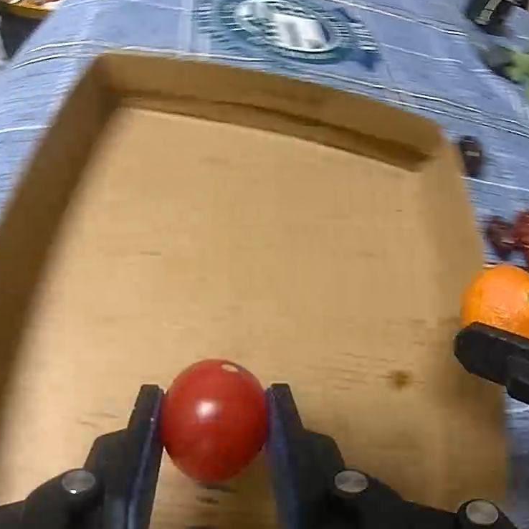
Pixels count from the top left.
Is it wrong to say that the orange at pixel (x=505, y=303) sits left of the red tomato at pixel (x=213, y=418) from the camera's point of view?
yes
Measuring sideways from the orange at pixel (x=505, y=303), which edge of the frame, left or right, could a ruler reach only in the longest distance?
left
